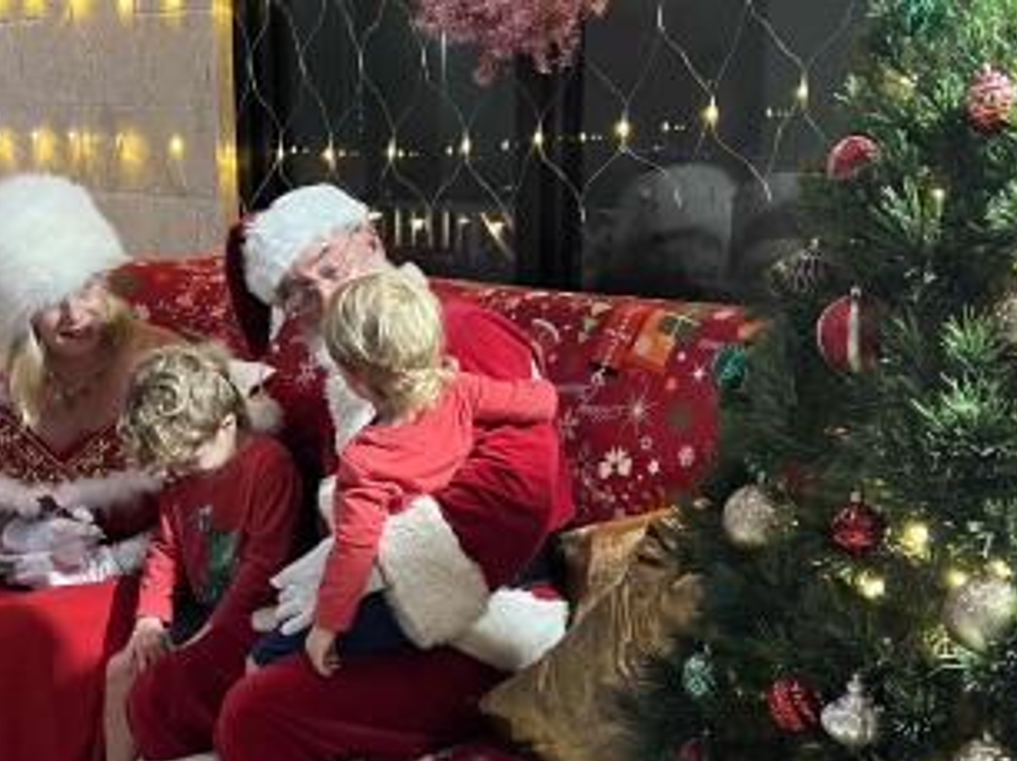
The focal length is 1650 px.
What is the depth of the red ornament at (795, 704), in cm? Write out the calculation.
Edge pixels: (791, 677), (791, 733)
Real span ≈ 4.7 cm
Span in pixels = 733 - 677 = 56 px
Distance from the camera = focal length · real span / span in pixels = 1650 · 4.7 / 56 = 138.5 cm
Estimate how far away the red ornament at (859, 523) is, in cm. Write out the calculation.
Edge pixels: (856, 498), (856, 554)
Real span ≈ 4.6 cm
Span in pixels = 554 - 498 = 56 px
Distance from the camera = focal length · real span / span in pixels = 1650 · 4.6 / 56 = 135.5 cm
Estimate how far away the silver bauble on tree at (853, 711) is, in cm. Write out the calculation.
Edge pixels: (871, 695), (829, 737)
Real span ≈ 4.8 cm
Span in pixels = √((871 - 829)² + (737 - 695)²) = 59 px
Distance from the camera = focal length · real span / span in pixels = 1650 · 4.8 / 59 = 134.2 cm
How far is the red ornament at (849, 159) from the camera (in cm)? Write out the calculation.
Edge pixels: (827, 174), (873, 139)
Real span ≈ 4.8 cm
Span in pixels = √((873 - 827)² + (174 - 139)²) = 58 px
Distance from the camera = focal length · real span / span in pixels = 1650 · 4.8 / 58 = 136.6 cm
